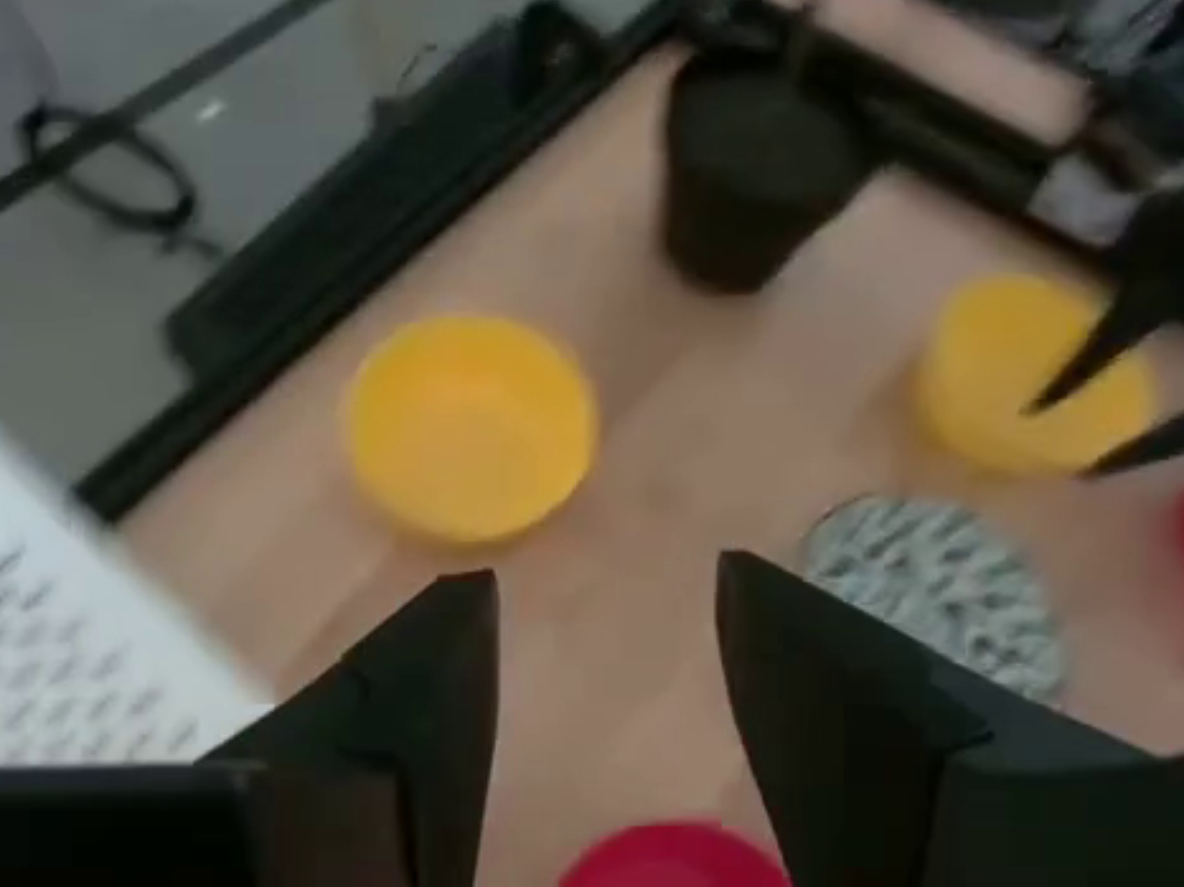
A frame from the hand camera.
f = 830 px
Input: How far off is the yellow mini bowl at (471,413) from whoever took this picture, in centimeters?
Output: Somewhere near 44.1 centimeters.
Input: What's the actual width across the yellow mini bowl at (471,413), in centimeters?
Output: Somewhere near 11.9 centimeters.
